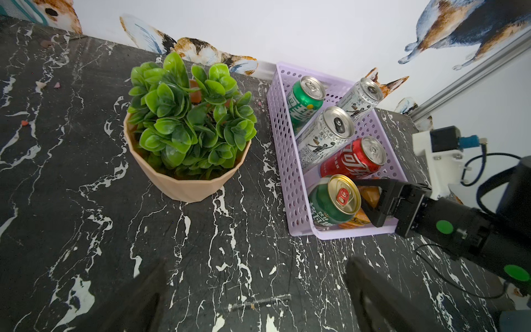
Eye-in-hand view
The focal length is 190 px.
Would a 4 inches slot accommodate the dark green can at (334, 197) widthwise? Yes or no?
Yes.
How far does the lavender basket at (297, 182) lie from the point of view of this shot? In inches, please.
Approx. 11.8 inches.
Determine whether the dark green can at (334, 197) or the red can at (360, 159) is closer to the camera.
The dark green can.
